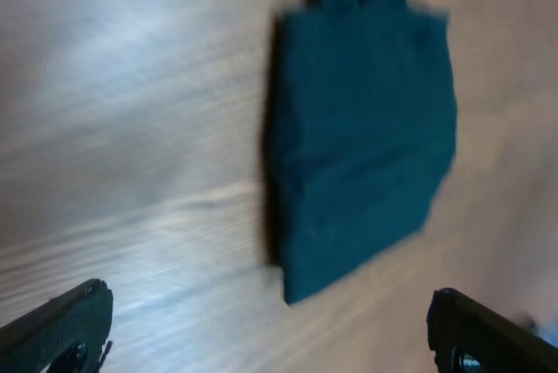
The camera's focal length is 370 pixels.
<question>Looking down the gripper's axis, how far ahead of the tips is the dark garment @ 363,111 in inches? Format: JSON</question>
<answer>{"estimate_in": 7.6}</answer>
<question>Horizontally speaking, is the dark garment @ 363,111 right of the tool tip? Format: JSON</question>
<answer>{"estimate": true}</answer>
